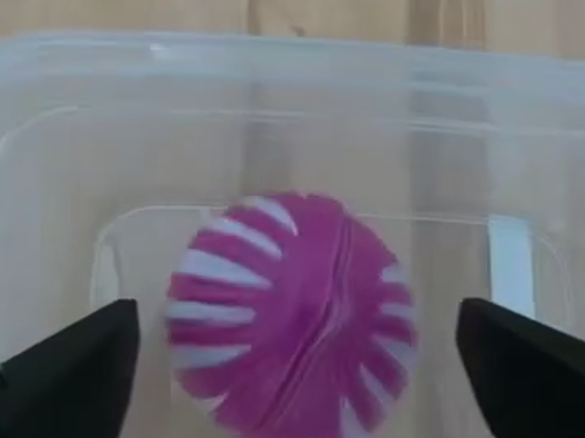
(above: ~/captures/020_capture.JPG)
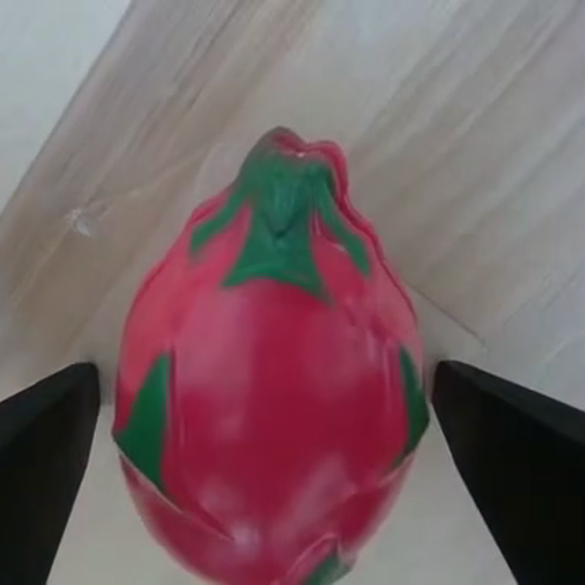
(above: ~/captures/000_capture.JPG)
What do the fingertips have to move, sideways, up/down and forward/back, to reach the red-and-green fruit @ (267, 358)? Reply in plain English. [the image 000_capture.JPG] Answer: The arm brings its fingertips to the red-and-green fruit @ (267, 358) by translating the gripper 0.2 in to the left, 1.1 in up and 1.6 in back.
